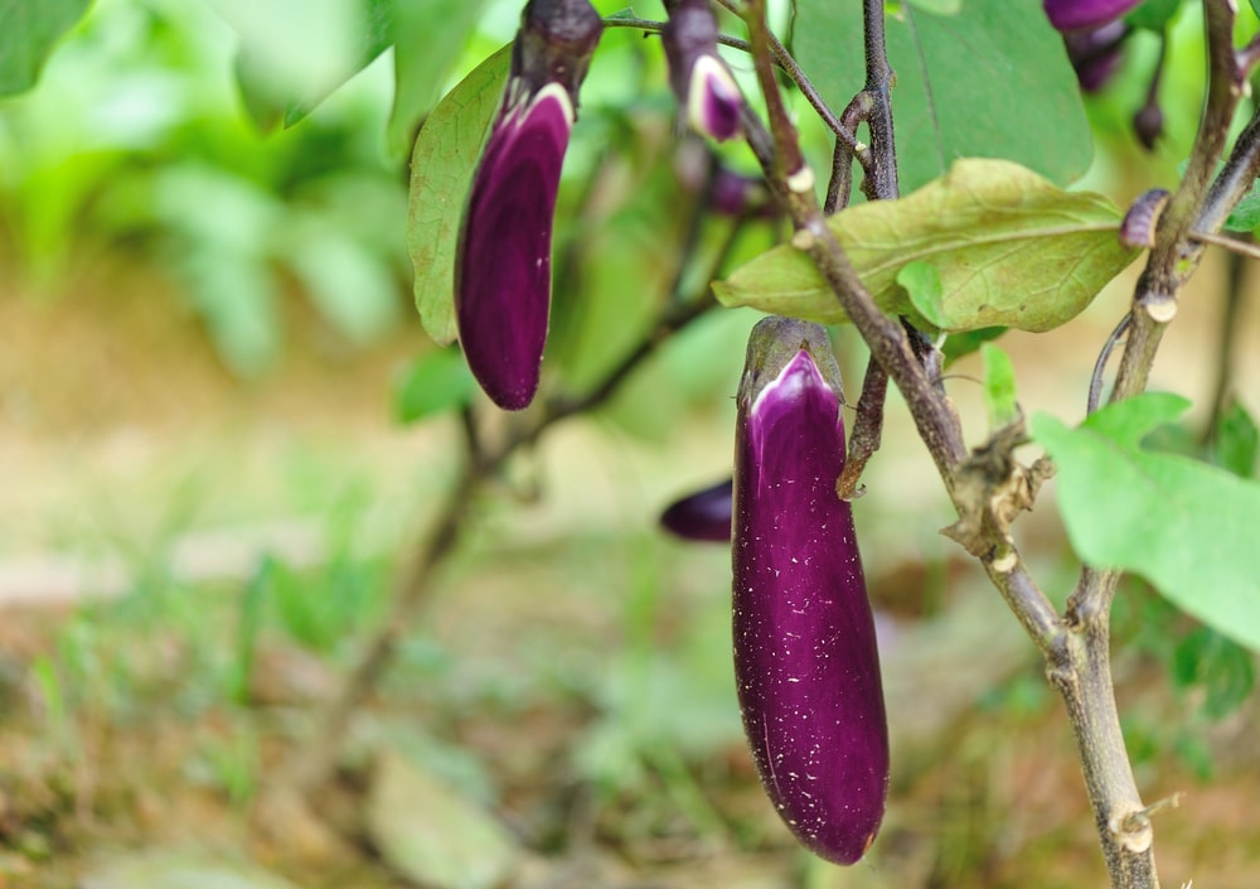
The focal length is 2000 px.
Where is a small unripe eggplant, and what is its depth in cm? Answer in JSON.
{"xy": [804, 602], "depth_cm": 56.9}
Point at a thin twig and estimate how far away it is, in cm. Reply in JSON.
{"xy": [780, 63], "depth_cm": 56.0}
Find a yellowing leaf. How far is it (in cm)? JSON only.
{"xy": [967, 246], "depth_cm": 53.8}
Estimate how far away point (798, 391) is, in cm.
57.0
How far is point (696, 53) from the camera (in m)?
0.487
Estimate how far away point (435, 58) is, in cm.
48.0
